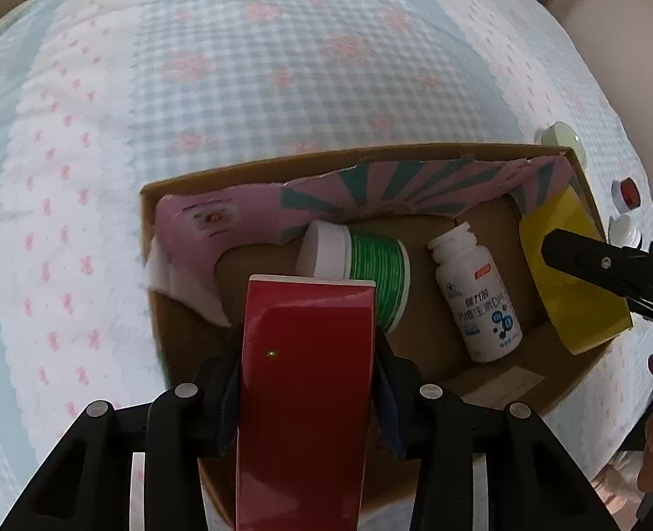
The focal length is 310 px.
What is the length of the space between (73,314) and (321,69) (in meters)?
0.31

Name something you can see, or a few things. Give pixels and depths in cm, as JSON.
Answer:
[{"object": "blue-and-pink checked cloth", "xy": [158, 98], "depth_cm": 22.0}, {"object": "open cardboard box", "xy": [419, 157], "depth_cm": 15.4}, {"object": "tall red box", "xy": [305, 414], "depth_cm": 9.1}, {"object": "white lid", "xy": [326, 251], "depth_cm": 16.1}, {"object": "white pill bottle", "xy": [478, 294], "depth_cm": 20.1}]

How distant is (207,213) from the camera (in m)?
0.15

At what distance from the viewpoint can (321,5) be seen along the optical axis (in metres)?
0.27

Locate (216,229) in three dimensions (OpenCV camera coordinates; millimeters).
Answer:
(-63, -21, 169)

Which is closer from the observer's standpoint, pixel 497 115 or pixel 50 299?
pixel 50 299

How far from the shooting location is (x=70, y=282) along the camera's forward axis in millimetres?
184

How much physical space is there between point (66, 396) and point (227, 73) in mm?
321

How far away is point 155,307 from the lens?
0.11 m

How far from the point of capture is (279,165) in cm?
13.1

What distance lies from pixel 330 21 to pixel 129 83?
22.7 cm

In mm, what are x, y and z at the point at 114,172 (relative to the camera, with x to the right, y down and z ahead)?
(-176, -77, 204)

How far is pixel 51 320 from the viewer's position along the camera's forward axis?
174 millimetres

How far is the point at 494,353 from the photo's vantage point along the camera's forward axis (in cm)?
20.1

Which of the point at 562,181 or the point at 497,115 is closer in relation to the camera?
the point at 562,181

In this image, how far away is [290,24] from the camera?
0.847ft

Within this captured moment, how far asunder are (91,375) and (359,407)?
213 millimetres

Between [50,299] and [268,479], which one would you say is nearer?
[268,479]
